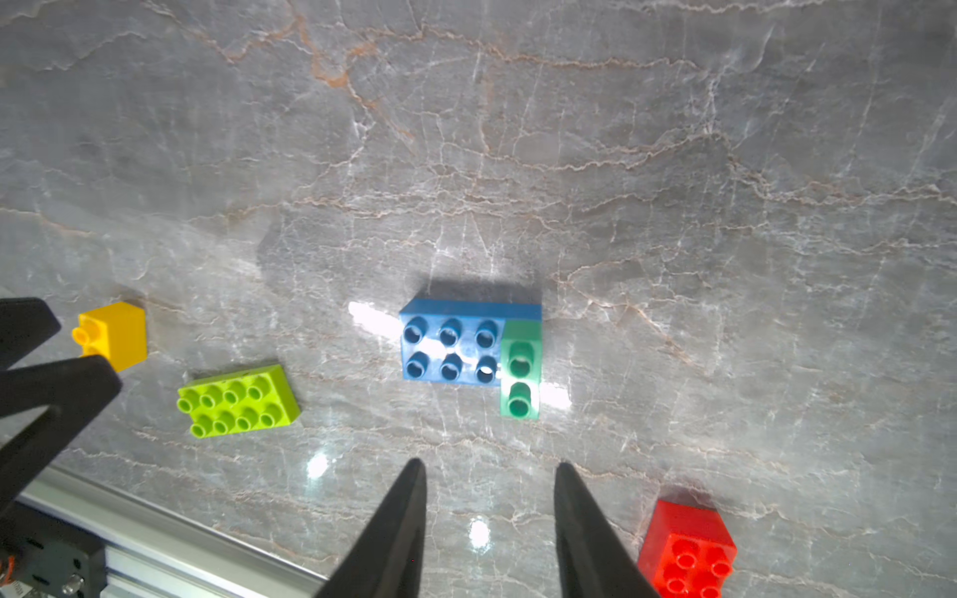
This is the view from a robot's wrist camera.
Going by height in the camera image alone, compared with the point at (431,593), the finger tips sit higher.
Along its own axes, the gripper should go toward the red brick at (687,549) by 9.5 cm right and 8.9 cm down.
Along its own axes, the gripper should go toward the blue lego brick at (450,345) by 1.7 cm left and 0.3 cm up.
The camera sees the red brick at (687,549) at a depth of 16.2 cm.
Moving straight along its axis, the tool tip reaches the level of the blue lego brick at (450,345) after 5.8 cm.
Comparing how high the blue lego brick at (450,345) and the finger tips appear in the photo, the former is higher.
